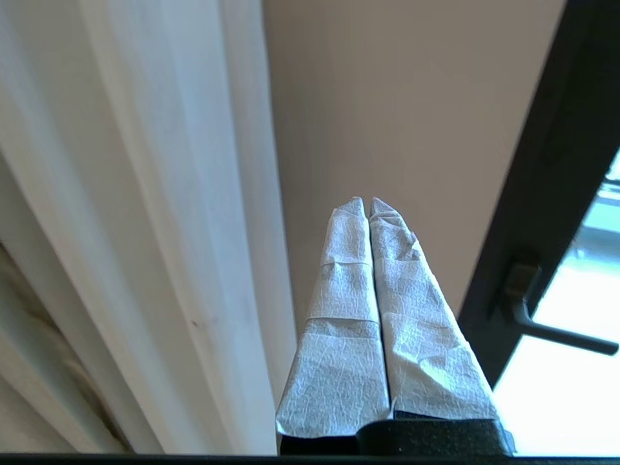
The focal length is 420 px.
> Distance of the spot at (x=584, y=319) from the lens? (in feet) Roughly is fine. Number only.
6
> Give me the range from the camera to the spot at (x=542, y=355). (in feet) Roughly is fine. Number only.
5
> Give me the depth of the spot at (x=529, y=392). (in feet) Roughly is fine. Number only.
5
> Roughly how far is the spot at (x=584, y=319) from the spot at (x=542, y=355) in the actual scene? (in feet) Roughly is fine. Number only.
1
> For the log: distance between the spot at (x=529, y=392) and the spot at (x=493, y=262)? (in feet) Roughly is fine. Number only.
4
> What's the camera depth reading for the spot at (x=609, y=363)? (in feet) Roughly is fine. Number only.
5
